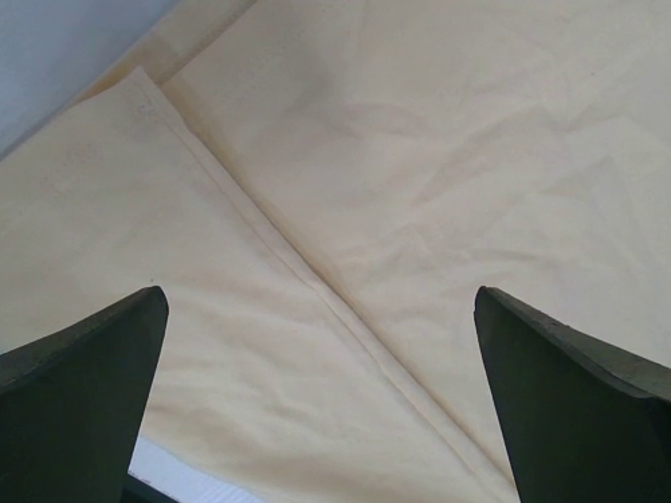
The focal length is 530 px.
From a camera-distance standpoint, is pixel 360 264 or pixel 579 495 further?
pixel 360 264

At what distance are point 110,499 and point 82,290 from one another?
0.380 feet

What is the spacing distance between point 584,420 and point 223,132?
15.6 cm

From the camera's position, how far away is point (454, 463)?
1.085 ft

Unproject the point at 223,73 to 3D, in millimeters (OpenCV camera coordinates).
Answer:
(-41, -65, 188)

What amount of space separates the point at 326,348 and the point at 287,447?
6.6cm

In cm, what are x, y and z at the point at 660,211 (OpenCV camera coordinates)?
(17.4, -2.2, 28.3)

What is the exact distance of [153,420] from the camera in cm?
24.8

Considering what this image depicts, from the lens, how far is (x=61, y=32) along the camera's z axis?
16.9 centimetres

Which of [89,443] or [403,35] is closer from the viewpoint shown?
[89,443]

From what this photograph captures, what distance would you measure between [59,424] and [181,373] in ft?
0.503

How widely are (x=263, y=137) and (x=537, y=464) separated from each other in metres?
0.146

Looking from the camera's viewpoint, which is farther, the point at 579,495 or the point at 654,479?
the point at 579,495

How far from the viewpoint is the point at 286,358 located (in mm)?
254

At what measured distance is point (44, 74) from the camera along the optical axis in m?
0.173

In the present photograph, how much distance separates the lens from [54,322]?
0.212m

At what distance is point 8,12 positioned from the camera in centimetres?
16.2

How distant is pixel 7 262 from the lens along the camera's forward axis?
19.5cm

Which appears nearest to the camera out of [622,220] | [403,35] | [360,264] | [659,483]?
[659,483]

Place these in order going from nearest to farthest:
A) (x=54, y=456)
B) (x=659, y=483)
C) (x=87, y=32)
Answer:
(x=659, y=483)
(x=54, y=456)
(x=87, y=32)

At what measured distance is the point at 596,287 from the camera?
296 mm

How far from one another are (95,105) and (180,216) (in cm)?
5.2

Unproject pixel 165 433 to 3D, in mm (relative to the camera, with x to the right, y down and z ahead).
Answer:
(-82, 88, 254)
